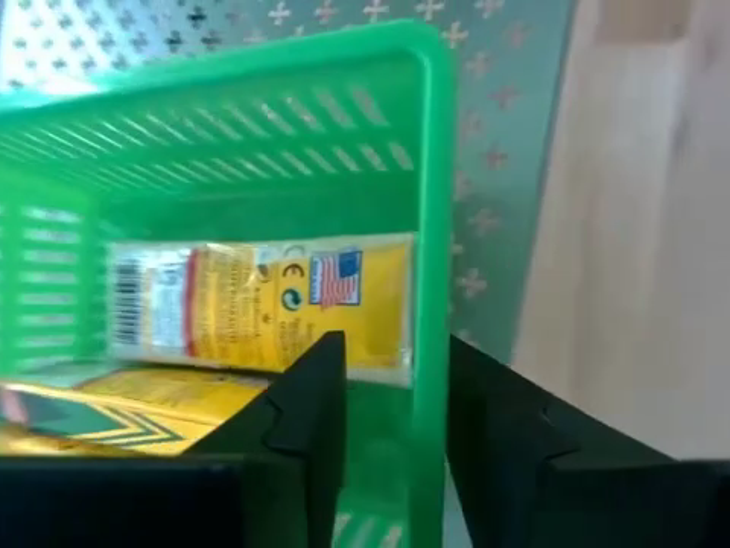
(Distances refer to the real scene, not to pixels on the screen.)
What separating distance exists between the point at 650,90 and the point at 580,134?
0.113ft

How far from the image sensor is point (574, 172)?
9.53 inches

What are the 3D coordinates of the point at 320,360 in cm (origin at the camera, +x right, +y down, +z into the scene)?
(-0.8, 1.6, 9.1)

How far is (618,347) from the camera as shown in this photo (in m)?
0.232

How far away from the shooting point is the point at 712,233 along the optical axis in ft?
0.728

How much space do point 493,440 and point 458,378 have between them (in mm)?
15

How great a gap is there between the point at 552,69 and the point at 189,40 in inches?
8.82

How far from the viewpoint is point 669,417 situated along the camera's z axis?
0.733ft

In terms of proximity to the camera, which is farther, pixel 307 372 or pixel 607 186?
pixel 607 186

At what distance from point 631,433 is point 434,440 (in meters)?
0.187

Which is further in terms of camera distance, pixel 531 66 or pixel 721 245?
pixel 531 66

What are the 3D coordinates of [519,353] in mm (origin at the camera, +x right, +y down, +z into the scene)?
(76, 39, 246)

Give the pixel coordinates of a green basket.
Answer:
(35, 198)

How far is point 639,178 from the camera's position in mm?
232

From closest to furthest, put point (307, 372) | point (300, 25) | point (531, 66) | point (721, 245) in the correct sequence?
point (307, 372) → point (721, 245) → point (531, 66) → point (300, 25)

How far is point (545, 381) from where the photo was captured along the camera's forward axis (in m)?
0.241

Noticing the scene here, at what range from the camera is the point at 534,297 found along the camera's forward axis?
245mm

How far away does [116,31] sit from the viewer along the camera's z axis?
1.080ft
